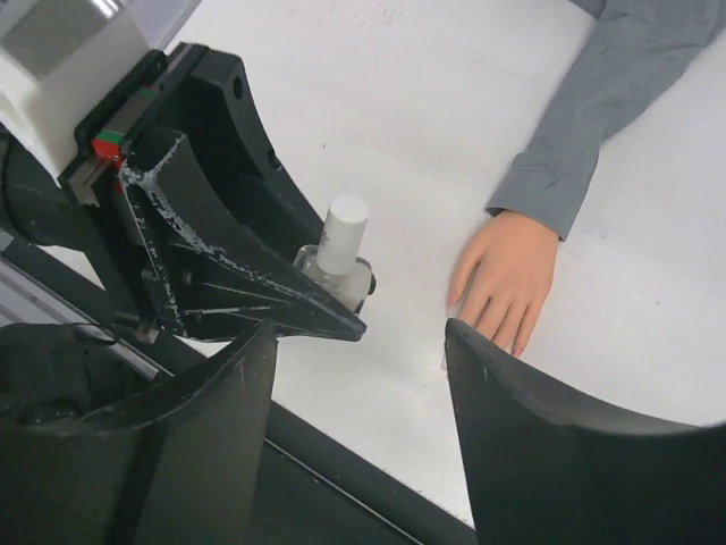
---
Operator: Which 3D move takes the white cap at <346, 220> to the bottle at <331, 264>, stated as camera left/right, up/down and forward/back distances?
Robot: Left by 0.007 m, down by 0.015 m, forward by 0.019 m
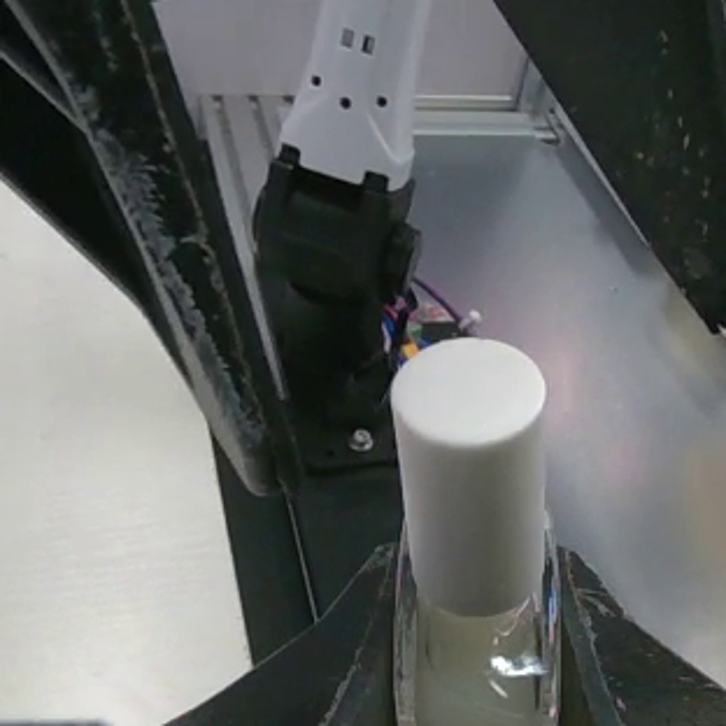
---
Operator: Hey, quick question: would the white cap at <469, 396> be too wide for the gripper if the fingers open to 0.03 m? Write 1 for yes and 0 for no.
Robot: 0
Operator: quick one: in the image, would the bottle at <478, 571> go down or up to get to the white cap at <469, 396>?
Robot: Up
